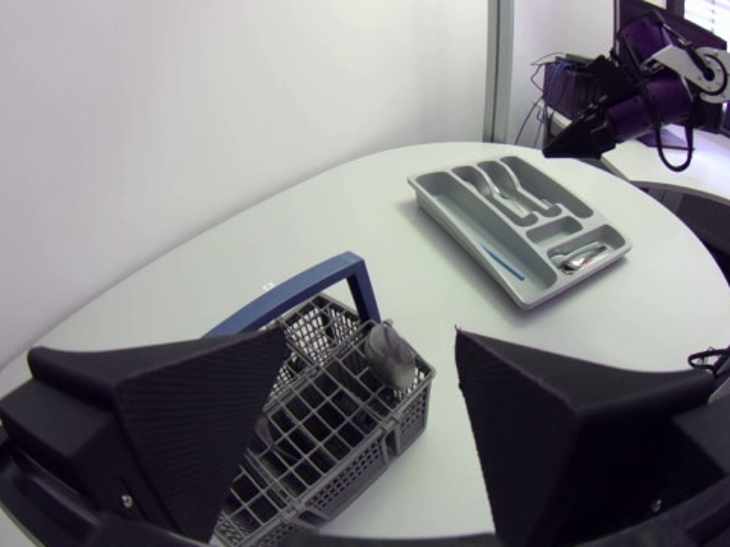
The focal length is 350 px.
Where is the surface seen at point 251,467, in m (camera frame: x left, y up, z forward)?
(0.087, -0.147, 0.221)

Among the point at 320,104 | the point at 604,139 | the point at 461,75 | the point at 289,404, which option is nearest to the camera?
the point at 289,404

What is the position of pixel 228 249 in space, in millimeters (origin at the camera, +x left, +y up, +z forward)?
(263, 42, 629)

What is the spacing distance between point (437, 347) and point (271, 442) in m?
0.25

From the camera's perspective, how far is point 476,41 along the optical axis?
3.234ft

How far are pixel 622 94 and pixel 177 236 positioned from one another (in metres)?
0.81

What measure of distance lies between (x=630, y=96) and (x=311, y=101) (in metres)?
0.67

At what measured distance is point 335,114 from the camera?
796 millimetres

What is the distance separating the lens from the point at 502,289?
48.3cm

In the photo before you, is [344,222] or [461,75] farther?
[461,75]

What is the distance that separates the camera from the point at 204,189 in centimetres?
66.6

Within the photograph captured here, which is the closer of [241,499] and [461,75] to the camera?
[241,499]

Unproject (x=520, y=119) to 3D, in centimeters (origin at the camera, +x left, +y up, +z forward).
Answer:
(-72.6, 72.0, 138.1)

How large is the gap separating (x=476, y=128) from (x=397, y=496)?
4.247 ft

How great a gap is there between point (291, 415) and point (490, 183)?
577 mm

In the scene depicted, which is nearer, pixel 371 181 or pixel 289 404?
pixel 289 404

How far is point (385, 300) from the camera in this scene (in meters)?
0.50

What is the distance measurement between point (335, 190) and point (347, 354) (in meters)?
0.54

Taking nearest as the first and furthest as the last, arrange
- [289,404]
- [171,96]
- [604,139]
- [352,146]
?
[289,404], [604,139], [171,96], [352,146]

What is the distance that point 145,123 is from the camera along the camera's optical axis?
510 millimetres

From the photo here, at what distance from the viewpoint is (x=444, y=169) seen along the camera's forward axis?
664mm

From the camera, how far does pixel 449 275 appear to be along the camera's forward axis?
51.7cm

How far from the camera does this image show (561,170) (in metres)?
0.75
